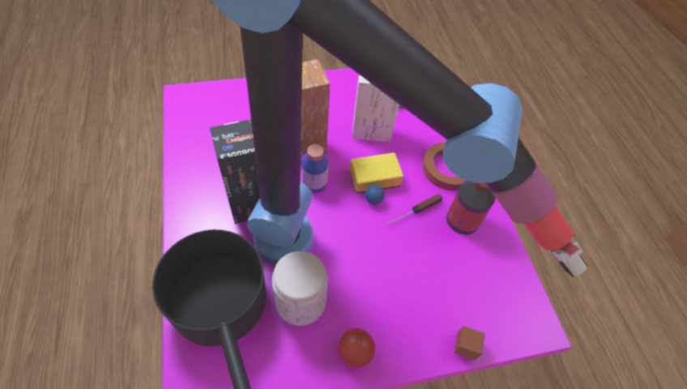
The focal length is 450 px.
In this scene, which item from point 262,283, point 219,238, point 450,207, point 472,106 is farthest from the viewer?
point 450,207

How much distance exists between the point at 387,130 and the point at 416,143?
78 millimetres

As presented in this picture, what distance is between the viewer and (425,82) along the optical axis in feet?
1.56

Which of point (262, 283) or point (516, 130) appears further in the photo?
point (262, 283)

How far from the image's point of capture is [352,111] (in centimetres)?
105.9

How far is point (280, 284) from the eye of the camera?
68.4 cm

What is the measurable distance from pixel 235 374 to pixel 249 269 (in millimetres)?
229

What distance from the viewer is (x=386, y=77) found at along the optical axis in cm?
46.5

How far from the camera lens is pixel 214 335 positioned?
0.69 meters

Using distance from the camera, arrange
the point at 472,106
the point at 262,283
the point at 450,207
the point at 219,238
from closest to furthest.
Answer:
the point at 472,106 < the point at 262,283 < the point at 219,238 < the point at 450,207

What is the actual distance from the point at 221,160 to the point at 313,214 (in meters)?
0.25

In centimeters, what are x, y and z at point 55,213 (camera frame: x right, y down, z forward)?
(-119.0, 7.9, 187.6)

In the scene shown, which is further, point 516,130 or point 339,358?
point 339,358

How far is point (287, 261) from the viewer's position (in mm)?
705

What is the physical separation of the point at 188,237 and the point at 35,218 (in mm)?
1496

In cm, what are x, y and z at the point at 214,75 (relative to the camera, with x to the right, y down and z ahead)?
(-67.8, -62.3, 238.4)

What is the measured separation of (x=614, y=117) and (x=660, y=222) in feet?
2.12

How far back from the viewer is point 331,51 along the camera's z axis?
0.45 metres

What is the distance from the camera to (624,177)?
218.2 cm

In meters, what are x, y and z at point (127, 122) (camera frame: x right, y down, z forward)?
(-1.032, -0.343, 2.169)

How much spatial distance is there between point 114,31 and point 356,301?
7.939 feet

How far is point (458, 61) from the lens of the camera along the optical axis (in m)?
2.58
